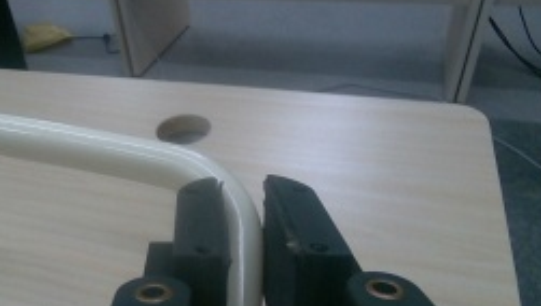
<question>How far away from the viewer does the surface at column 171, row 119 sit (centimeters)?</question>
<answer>44.0 centimeters</answer>
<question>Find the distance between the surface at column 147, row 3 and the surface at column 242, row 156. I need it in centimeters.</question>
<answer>168.1 centimeters</answer>
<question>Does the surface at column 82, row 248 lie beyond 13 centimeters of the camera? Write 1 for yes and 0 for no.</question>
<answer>1</answer>
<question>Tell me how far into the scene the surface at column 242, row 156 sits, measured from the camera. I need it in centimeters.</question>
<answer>39.2 centimeters</answer>
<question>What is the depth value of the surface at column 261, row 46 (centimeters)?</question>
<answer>213.5 centimeters</answer>
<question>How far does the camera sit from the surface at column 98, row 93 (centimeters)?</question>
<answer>48.4 centimeters</answer>
